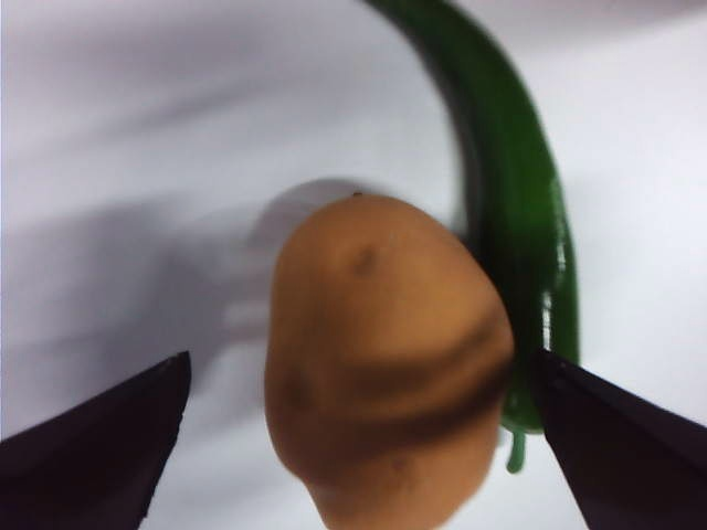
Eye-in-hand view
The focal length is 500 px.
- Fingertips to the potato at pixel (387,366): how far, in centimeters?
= 2.0
